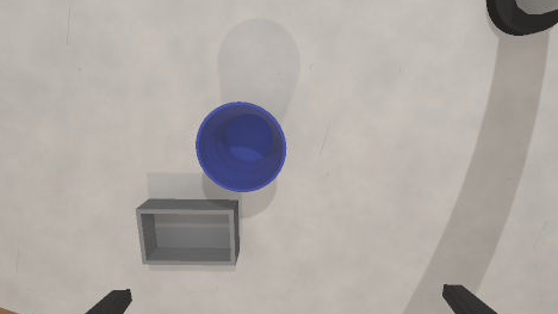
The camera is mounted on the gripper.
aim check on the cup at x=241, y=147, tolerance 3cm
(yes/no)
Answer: No.
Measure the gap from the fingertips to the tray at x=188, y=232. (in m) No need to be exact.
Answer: 0.38m away.
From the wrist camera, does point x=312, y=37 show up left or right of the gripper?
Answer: Right, I think.
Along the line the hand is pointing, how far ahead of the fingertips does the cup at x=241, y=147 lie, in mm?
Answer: Close to 334mm.
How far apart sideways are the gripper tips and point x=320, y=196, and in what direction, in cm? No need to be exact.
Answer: 5cm right to line up with point x=320, y=196.
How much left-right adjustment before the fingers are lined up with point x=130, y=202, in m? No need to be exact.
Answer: Maybe 0.20m left.
